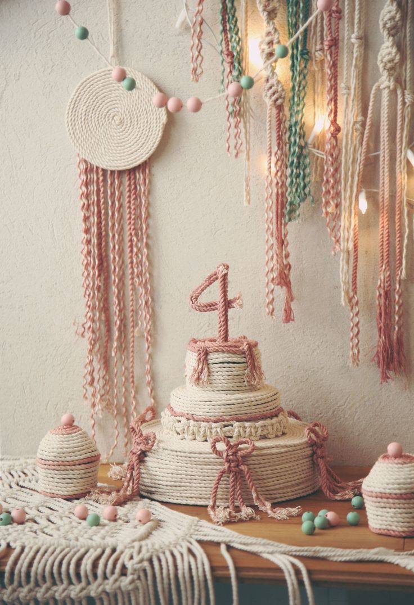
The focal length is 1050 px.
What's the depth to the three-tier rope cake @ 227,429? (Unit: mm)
1328

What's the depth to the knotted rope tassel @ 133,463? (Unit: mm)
1345

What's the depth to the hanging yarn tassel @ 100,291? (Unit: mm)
1519

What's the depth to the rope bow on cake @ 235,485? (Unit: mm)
1298

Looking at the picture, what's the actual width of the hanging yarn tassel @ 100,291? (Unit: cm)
9

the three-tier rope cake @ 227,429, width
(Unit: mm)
206

